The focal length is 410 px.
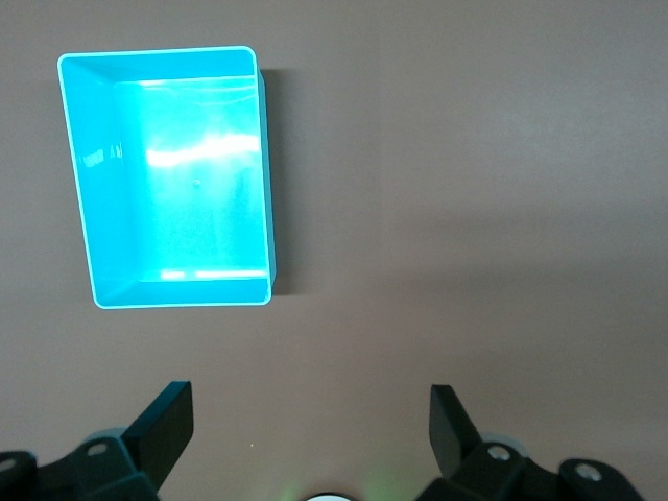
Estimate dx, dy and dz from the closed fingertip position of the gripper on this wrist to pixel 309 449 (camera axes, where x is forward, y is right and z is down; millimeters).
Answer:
(525, -37, 270)

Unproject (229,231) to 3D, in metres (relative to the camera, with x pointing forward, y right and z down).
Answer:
(0.619, -0.165, -0.036)

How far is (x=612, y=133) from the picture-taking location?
0.586 meters

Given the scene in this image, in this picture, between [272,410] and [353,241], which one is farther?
[272,410]

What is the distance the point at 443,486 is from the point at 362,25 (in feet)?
1.973

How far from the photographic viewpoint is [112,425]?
2.242ft

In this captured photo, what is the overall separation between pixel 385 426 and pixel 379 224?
34.1 centimetres

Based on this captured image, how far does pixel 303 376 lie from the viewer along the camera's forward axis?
66.3 centimetres

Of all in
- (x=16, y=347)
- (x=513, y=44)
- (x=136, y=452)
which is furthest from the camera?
(x=16, y=347)

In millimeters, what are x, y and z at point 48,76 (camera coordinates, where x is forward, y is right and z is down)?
(577, -415, -257)

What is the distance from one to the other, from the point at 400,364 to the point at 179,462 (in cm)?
42.1

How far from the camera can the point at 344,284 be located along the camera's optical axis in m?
0.633

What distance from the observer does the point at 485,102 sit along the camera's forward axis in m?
0.579

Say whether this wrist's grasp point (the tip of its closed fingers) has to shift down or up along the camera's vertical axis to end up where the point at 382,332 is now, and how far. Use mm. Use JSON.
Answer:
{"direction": "down", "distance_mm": 62}

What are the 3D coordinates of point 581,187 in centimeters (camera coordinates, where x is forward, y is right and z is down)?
(60.1, 36.6, -10.1)

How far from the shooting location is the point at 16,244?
0.624 m

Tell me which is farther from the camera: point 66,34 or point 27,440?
point 27,440

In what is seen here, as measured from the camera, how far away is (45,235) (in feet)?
2.039

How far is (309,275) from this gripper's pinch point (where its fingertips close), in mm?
468

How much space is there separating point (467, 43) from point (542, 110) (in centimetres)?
14.5

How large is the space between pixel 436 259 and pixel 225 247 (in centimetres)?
32.5

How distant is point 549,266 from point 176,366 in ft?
2.024

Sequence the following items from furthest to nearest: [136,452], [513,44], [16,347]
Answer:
[16,347]
[513,44]
[136,452]

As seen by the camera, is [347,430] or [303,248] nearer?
[303,248]

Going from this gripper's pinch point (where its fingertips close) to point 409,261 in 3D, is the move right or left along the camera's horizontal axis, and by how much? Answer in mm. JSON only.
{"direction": "right", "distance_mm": 122}

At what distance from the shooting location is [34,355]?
2.163 ft

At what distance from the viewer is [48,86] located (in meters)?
0.580
